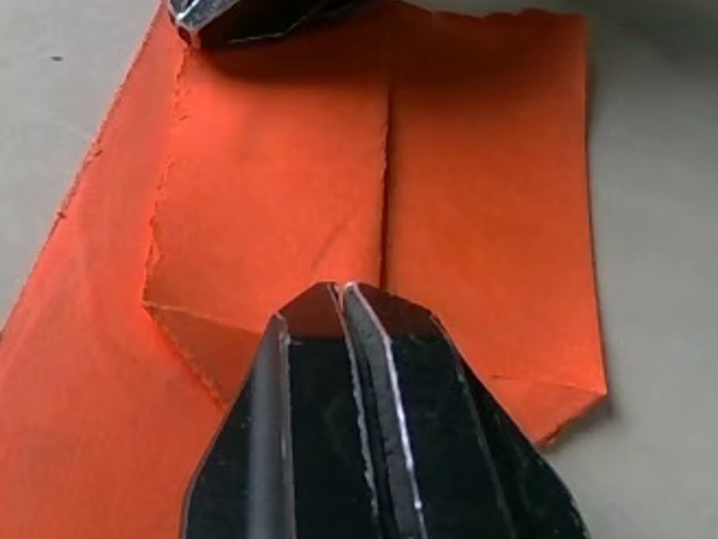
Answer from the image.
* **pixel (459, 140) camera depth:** 14 centimetres
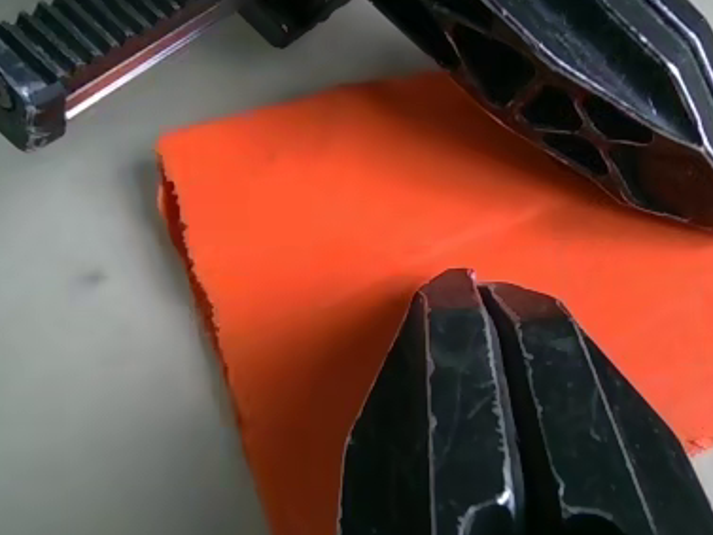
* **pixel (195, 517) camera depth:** 10 centimetres
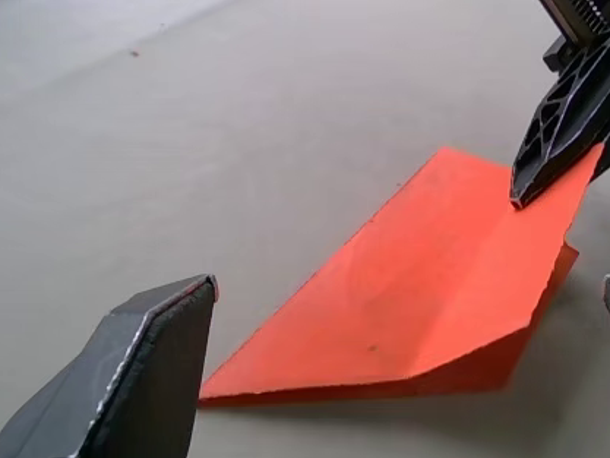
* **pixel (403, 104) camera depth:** 27 centimetres
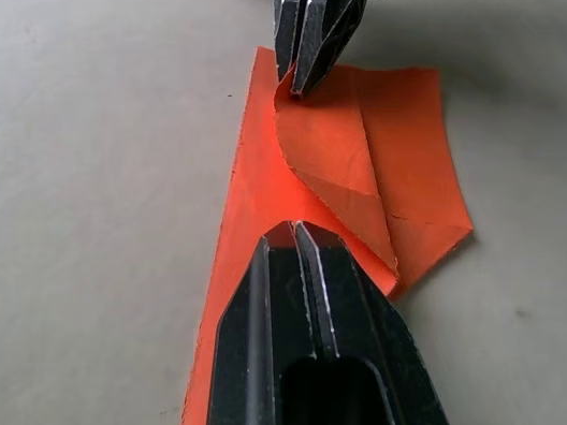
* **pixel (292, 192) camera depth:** 12 centimetres
